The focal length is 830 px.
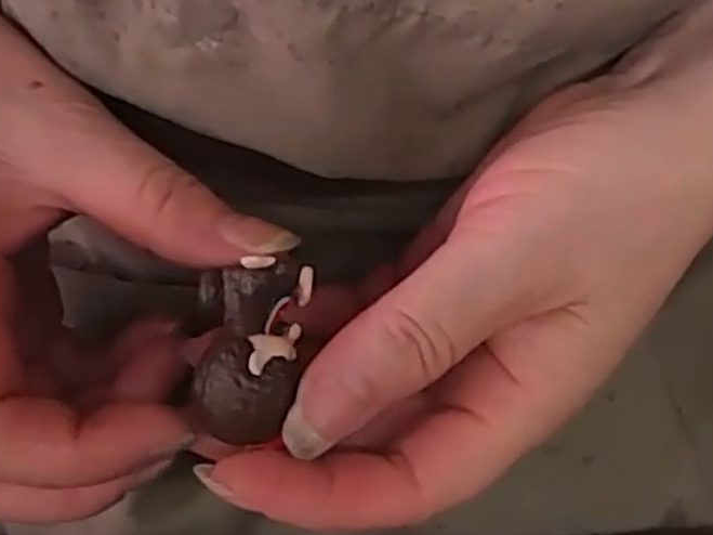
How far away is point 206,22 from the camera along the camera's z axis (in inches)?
7.01

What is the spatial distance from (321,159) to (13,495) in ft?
0.339

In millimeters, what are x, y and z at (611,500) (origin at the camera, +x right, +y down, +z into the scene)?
(79, 72, 254)

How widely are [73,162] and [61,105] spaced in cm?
1.6

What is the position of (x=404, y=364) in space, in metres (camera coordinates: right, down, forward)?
(0.010, 0.021, 0.179)

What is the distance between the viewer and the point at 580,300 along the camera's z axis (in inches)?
7.18

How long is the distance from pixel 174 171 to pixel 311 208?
0.058m

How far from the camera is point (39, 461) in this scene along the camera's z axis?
0.560ft

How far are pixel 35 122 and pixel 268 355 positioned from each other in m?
0.076

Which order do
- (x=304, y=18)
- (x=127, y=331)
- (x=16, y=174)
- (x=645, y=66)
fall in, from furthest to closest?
(x=127, y=331), (x=645, y=66), (x=16, y=174), (x=304, y=18)

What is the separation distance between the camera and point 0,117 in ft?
0.629

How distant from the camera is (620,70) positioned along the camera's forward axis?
216 millimetres

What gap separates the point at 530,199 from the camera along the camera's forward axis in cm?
17.8

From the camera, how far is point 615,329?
0.187 m

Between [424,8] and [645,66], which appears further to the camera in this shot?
[645,66]

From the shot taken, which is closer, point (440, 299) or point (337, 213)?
point (440, 299)

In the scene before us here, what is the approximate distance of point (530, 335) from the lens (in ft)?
0.611

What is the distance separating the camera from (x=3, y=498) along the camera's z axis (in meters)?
0.190

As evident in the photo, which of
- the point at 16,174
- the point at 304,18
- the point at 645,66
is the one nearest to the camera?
the point at 304,18

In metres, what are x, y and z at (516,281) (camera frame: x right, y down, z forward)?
(0.034, 0.003, 0.175)

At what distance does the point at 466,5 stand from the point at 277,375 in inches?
3.52
